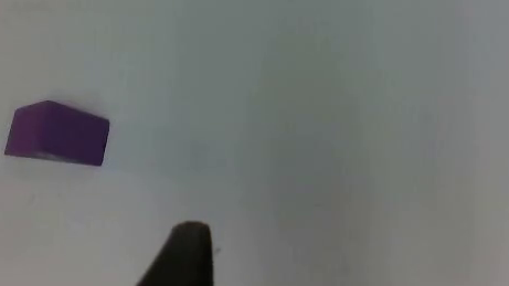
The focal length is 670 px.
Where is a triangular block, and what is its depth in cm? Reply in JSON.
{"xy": [56, 134], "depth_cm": 38.2}
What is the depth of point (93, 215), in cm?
39.4
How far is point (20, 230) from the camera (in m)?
0.392
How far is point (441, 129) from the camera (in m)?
0.410
